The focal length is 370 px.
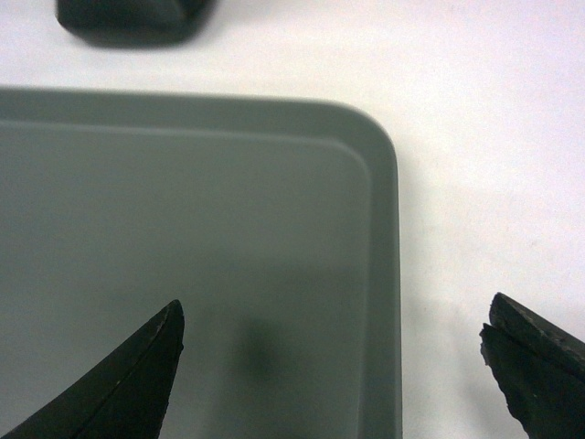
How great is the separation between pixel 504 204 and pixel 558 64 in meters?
0.114

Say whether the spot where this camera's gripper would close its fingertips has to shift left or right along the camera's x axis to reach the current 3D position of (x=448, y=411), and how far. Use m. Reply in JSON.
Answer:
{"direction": "right", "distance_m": 0.037}

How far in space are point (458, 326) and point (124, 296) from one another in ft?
0.407

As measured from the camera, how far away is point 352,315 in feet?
0.425

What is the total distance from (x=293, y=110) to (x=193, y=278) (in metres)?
0.092

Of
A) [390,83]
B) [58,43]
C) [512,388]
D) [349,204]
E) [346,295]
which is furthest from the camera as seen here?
[58,43]

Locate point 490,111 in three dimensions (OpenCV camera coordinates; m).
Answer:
(0.097, -0.058, 0.184)

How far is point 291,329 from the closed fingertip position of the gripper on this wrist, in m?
0.031

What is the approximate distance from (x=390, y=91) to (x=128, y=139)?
0.139 meters

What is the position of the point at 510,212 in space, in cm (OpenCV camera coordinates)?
(8.8, -0.5, 15.1)

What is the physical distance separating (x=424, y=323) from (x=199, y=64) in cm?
18.9

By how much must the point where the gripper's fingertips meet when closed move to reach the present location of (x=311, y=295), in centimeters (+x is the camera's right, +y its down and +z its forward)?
(-0.4, 0.3, 3.2)

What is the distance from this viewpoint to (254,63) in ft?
0.701

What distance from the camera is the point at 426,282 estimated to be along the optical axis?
13.9cm

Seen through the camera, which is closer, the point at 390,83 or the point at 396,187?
the point at 396,187

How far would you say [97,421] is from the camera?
0.207ft

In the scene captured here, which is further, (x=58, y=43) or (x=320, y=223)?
(x=58, y=43)

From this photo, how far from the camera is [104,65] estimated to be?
222mm

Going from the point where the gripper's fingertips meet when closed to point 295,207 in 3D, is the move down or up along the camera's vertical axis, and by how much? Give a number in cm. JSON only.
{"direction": "up", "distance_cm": 3.1}

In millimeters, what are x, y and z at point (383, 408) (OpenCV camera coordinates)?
(24, 53, 104)

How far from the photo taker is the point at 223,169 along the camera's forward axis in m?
0.170

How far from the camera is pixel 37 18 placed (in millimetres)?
252

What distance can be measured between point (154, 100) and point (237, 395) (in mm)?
145

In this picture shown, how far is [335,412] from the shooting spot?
0.370ft

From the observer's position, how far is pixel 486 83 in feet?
0.640

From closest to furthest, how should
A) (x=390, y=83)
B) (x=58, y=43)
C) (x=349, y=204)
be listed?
(x=349, y=204), (x=390, y=83), (x=58, y=43)
